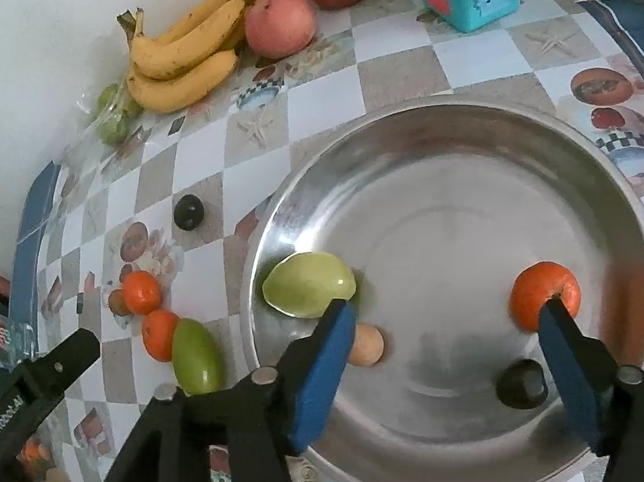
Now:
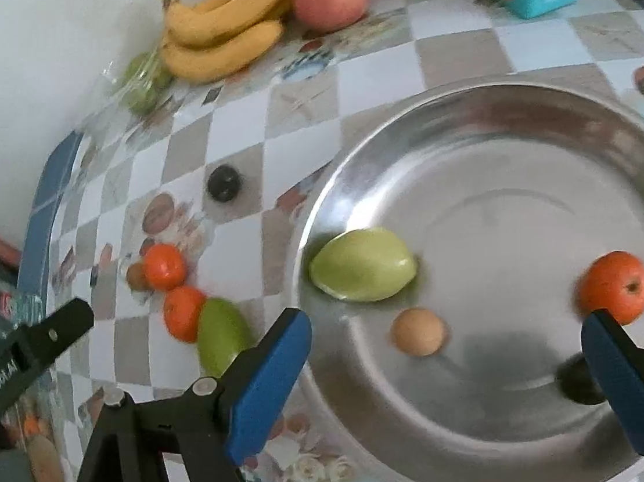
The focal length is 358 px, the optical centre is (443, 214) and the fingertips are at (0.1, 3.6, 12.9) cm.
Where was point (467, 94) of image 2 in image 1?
[401, 117]
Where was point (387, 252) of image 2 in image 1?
[327, 272]
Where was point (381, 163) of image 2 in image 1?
[323, 188]
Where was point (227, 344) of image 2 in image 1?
[198, 360]
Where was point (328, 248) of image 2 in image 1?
[276, 271]
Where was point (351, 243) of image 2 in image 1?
[296, 265]
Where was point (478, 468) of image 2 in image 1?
[427, 469]
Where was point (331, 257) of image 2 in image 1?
[278, 279]
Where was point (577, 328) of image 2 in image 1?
[512, 335]
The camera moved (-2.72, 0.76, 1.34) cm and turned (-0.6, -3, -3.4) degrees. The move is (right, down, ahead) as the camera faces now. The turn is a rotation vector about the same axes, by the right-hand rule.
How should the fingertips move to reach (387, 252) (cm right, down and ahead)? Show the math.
Same point in image 1: (327, 272)
Lens distortion: too large to triangulate
Estimated depth ≈ 17.3 cm
Right of the camera = (x - centre x) * depth / focal length = (387 - 443) * 17.3 / 358 = -2.7 cm
Down from the camera = (y - centre y) * depth / focal length = (252 - 214) * 17.3 / 358 = 1.8 cm
From the fingertips = (right, down, depth) - fingertips = (-2.7, 1.8, 17.3) - (0.1, 3.6, 12.9) = (-2.8, -1.8, 4.4) cm
Between the fingers? no
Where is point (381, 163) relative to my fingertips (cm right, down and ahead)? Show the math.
Same point in image 1: (323, 188)
Lens distortion: too large to triangulate
Estimated depth ≈ 20.9 cm
Right of the camera = (x - centre x) * depth / focal length = (381 - 443) * 20.9 / 358 = -3.6 cm
Down from the camera = (y - centre y) * depth / focal length = (163 - 214) * 20.9 / 358 = -3.0 cm
From the fingertips = (right, down, depth) - fingertips = (-3.6, -3.0, 20.9) - (0.1, 3.6, 12.9) = (-3.7, -6.6, 8.0) cm
Between the fingers? no
